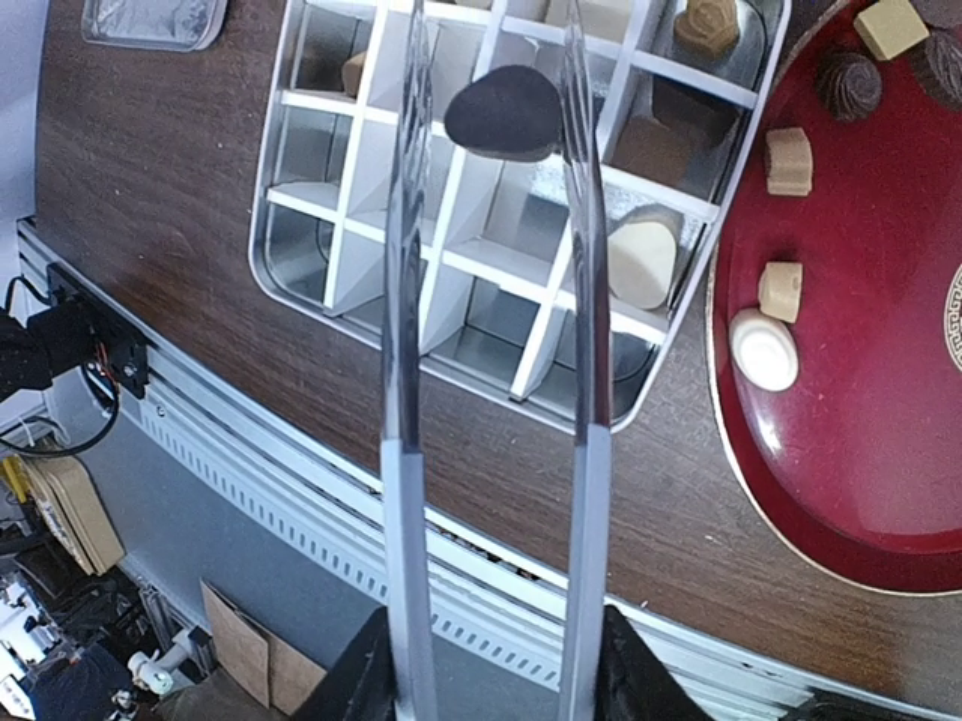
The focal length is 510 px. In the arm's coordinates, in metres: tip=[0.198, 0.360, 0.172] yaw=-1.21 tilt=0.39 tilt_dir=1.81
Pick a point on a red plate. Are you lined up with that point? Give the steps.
Red plate: at (847, 458)
Going straight down, the gripper lands at: (624, 359)
Gap right in the picture ≈ 0.118 m
Gap up in the picture ≈ -0.037 m
Picture right, in the arm's axes = (cos(yaw), sin(yaw)) = (cos(-1.21), sin(-1.21)) = (0.353, -0.936)
Picture up, in the arm's axes = (-sin(yaw), cos(yaw)) = (0.936, 0.353)
Move = gap right × picture right + gap up × picture up = 0.118 × (0.353, -0.936) + (-0.037) × (0.936, 0.353) = (0.007, -0.124) m
New position = tip + move = (0.198, 0.360) + (0.007, -0.124) = (0.205, 0.236) m
Length of the move = √(0.007² + (-0.124)²) = 0.124 m
Lined up (within 0.02 m)? 0.124 ≥ 0.02, so no
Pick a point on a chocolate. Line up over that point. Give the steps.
Chocolate: at (850, 78)
Going straight down, the gripper lands at: (624, 359)
Gap right in the picture ≈ 0.087 m
Gap up in the picture ≈ 0.129 m
Picture right, in the arm's axes = (cos(yaw), sin(yaw)) = (cos(-1.21), sin(-1.21)) = (0.353, -0.936)
Picture up, in the arm's axes = (-sin(yaw), cos(yaw)) = (0.936, 0.353)
Move = gap right × picture right + gap up × picture up = 0.087 × (0.353, -0.936) + 0.129 × (0.936, 0.353) = (0.151, -0.036) m
New position = tip + move = (0.198, 0.360) + (0.151, -0.036) = (0.349, 0.324) m
Length of the move = √(0.151² + (-0.036)²) = 0.155 m
Already lined up (within 0.02 m)? 0.155 ≥ 0.02, so no
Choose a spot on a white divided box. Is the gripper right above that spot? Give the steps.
White divided box: at (496, 232)
Going straight down, the gripper lands at: (624, 359)
Gap right in the picture ≈ -0.059 m
Gap up in the picture ≈ 0.056 m
Picture right, in the arm's axes = (cos(yaw), sin(yaw)) = (cos(-1.21), sin(-1.21)) = (0.353, -0.936)
Picture up, in the arm's axes = (-sin(yaw), cos(yaw)) = (0.936, 0.353)
Move = gap right × picture right + gap up × picture up = -0.059 × (0.353, -0.936) + 0.056 × (0.936, 0.353) = (0.032, 0.075) m
New position = tip + move = (0.198, 0.360) + (0.032, 0.075) = (0.230, 0.435) m
Length of the move = √(0.032² + 0.075²) = 0.082 m
Lined up (within 0.02 m)? 0.082 ≥ 0.02, so no
